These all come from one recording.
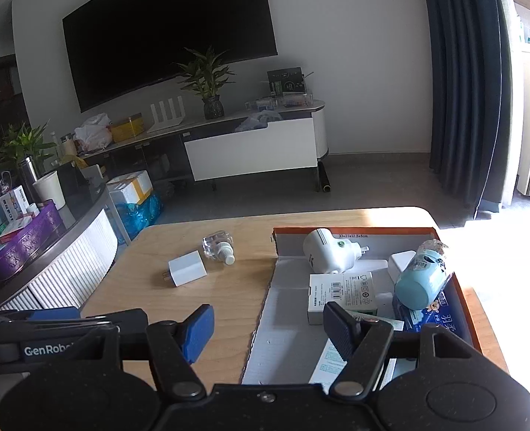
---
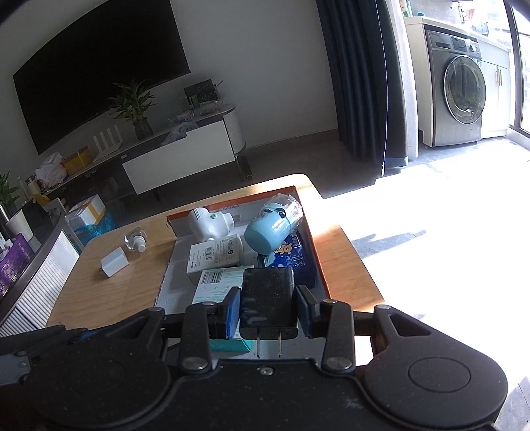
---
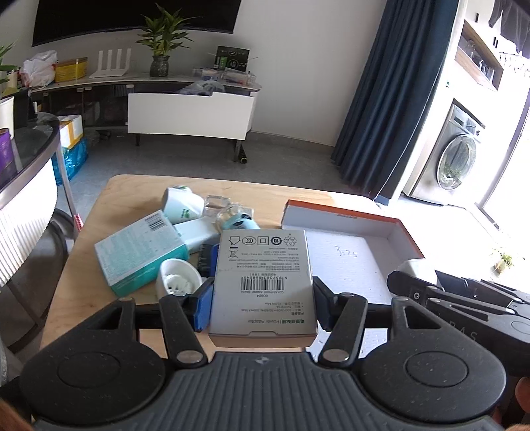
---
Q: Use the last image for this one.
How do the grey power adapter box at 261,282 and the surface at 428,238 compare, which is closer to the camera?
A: The grey power adapter box at 261,282
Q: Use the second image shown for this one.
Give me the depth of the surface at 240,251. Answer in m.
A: Approximately 0.325 meters
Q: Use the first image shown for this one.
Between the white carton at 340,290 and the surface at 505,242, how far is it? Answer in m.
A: Approximately 1.069 meters
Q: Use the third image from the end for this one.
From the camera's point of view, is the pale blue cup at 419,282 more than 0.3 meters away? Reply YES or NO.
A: NO
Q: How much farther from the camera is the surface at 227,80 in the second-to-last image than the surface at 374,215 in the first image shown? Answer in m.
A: 0.876 meters
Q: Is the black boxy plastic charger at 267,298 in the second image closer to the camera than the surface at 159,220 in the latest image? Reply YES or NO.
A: YES
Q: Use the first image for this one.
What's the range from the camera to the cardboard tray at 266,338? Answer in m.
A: Approximately 0.280 meters
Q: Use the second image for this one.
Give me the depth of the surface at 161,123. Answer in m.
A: Approximately 1.426 meters
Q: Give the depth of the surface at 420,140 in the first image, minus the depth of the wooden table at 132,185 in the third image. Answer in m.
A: 1.067 meters
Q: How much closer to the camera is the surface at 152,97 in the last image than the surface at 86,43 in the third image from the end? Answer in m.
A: 0.349 meters
